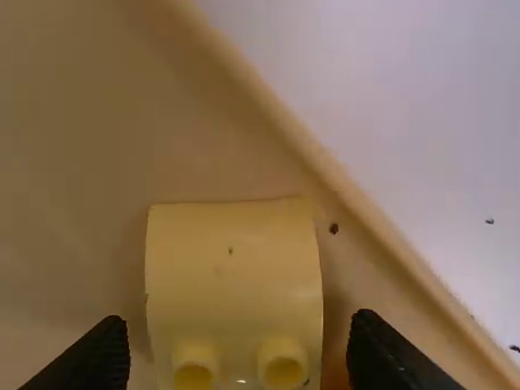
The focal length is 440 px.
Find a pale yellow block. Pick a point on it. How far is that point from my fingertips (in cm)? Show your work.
Where the fingertips would meet: pixel (240, 337), depth ≈ 9.5 cm
Pale yellow block: pixel (234, 276), depth ≈ 7.9 cm
Forward = object depth - fingertip depth = 7.9 - 9.5 = -1.6 cm
Right of the fingertips ≈ -0.1 cm
Down from the fingertips ≈ -1.7 cm
Straight-line distance = sqrt(forward^2 + right^2 + down^2) = sqrt((-1.6)^2 + (-0.1)^2 + (-1.7)^2) = 2.3 cm
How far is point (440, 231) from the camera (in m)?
0.10
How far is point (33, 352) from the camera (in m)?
0.11
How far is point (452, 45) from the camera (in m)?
0.09
